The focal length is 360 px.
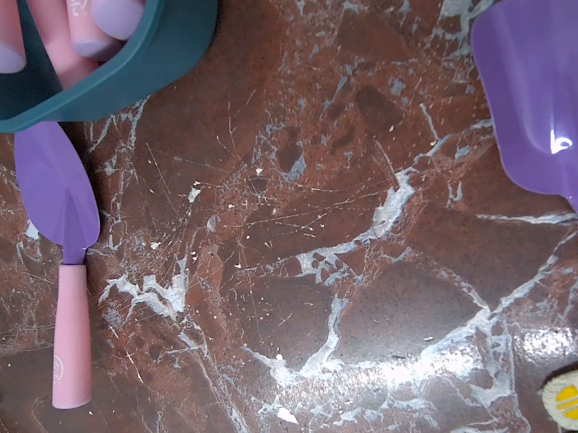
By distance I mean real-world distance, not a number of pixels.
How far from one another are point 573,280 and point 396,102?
12.9cm

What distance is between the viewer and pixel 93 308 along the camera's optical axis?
309 millimetres

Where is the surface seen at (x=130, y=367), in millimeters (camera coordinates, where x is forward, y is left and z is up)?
(304, 130, -118)

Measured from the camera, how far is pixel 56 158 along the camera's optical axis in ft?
0.93

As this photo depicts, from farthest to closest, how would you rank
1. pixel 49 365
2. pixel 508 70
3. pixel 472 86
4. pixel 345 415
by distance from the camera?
pixel 49 365 → pixel 345 415 → pixel 472 86 → pixel 508 70

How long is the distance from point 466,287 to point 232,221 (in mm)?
152

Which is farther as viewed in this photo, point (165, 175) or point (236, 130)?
point (165, 175)

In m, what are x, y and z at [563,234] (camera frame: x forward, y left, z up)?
(0.177, -0.143, -0.009)

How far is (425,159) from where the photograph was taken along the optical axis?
199 mm

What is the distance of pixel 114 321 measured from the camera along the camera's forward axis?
0.993 feet

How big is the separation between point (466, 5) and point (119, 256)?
0.27 m

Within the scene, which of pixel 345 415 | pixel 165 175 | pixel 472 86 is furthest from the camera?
pixel 165 175

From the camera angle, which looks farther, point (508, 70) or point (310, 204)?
point (310, 204)

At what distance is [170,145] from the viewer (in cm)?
25.9

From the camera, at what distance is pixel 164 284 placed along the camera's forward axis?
0.28 meters

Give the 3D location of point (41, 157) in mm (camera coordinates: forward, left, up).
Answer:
(288, 177, 38)

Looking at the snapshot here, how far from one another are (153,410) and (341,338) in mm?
181

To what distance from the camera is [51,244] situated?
12.40 inches

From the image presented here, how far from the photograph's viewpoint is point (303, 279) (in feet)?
0.77

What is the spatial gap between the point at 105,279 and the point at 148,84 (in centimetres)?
15.1

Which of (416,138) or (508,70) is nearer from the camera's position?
(508,70)

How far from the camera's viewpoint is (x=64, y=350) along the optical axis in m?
0.28

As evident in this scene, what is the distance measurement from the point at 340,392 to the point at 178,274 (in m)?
0.14
